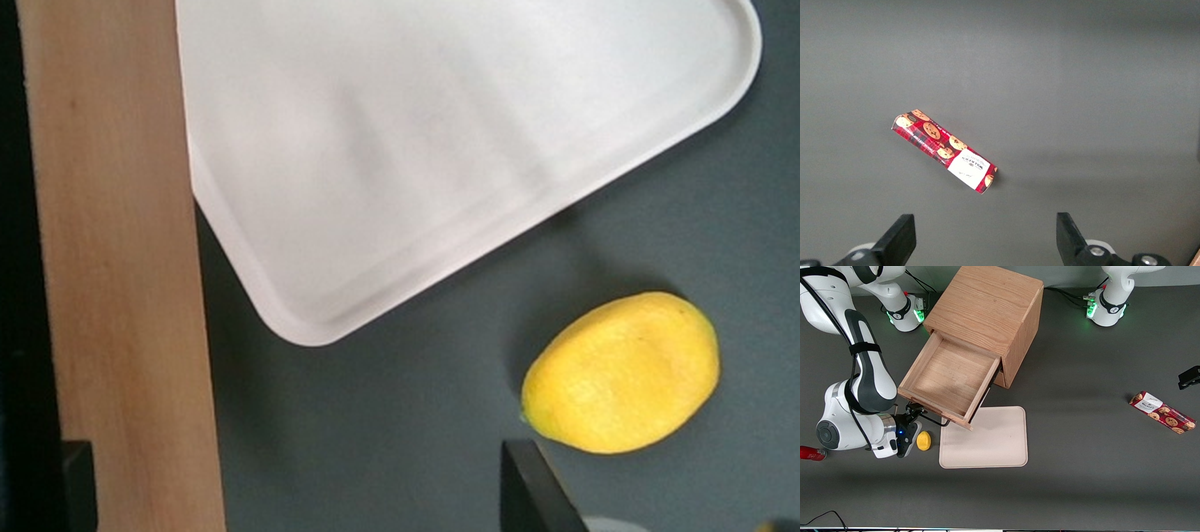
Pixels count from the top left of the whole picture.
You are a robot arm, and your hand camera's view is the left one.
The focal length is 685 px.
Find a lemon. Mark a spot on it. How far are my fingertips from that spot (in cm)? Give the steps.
Where the fingertips would meet: pixel (293, 452), depth ≈ 15.5 cm
Lemon: pixel (623, 372), depth ≈ 27.3 cm
Ahead = object depth - fingertip depth = 27.3 - 15.5 = 11.8 cm
Right of the fingertips ≈ 12.6 cm
Down from the fingertips ≈ 0.9 cm
Distance = √(ahead² + right² + down²) = √(11.8² + 12.6² + 0.9²) = 17.3 cm
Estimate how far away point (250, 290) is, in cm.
37.4
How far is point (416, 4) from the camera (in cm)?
33.2
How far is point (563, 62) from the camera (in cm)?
30.8
